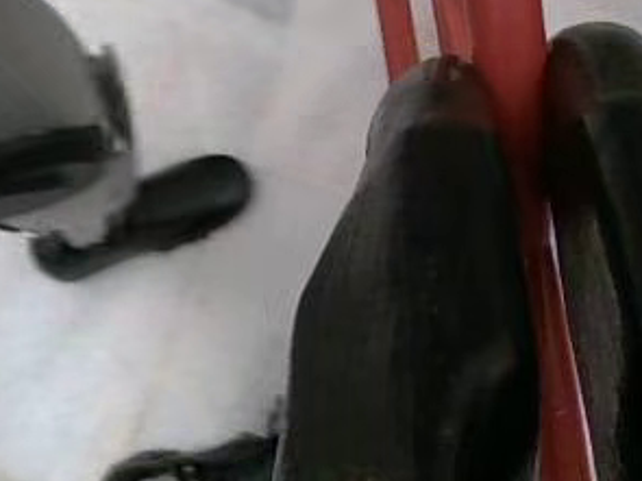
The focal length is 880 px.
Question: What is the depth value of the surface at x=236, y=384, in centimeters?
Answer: 74.0 centimeters.

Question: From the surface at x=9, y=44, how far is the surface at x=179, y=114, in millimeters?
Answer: 449 millimeters

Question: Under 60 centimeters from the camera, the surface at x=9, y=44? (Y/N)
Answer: Y

